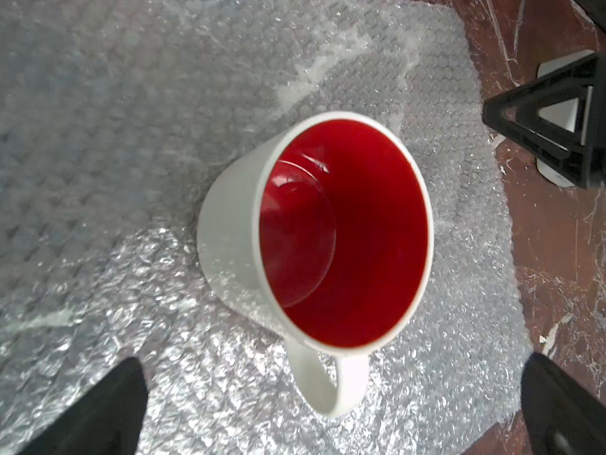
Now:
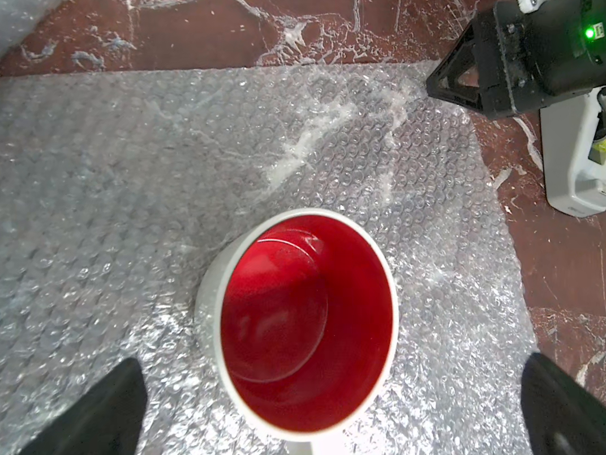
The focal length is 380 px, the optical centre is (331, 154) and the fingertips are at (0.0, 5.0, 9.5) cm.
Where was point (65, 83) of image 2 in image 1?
out of view
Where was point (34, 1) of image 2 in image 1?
out of view
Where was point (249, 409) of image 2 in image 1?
[283, 314]
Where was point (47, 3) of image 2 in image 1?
out of view
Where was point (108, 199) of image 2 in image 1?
[102, 89]
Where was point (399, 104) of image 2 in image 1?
[413, 46]
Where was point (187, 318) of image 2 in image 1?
[187, 235]
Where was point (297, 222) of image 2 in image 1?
[313, 149]
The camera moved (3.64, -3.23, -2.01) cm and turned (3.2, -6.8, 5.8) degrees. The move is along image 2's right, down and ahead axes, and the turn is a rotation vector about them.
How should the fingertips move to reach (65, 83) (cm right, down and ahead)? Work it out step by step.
Same point in image 1: out of view, so can't triangulate
Depth by eye ≈ 22.0 cm
Right of the camera ≈ -15.4 cm
Down from the camera ≈ -3.9 cm
From the fingertips = (right, down, depth) − fingertips = (-15.4, -3.9, 22.0) − (0.0, 5.0, 9.5) = (-15.4, -8.9, 12.5) cm
Would the fingertips close on that exact spot? no
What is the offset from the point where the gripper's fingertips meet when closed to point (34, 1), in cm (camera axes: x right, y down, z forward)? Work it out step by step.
Same point in image 1: out of view, so can't triangulate
Depth by eye ≈ 18.1 cm
Right of the camera ≈ -14.2 cm
Down from the camera ≈ -6.9 cm
From the fingertips = (right, down, depth) − fingertips = (-14.2, -6.9, 18.1) − (0.0, 5.0, 9.5) = (-14.2, -11.9, 8.6) cm
Would the fingertips close on that exact spot? no
